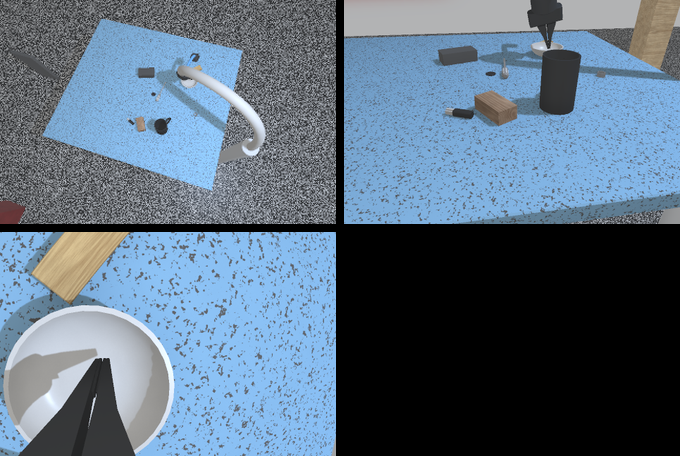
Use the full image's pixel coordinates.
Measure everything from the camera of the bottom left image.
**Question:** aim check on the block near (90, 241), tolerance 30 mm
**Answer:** No.

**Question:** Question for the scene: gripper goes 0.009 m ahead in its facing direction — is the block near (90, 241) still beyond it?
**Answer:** Yes.

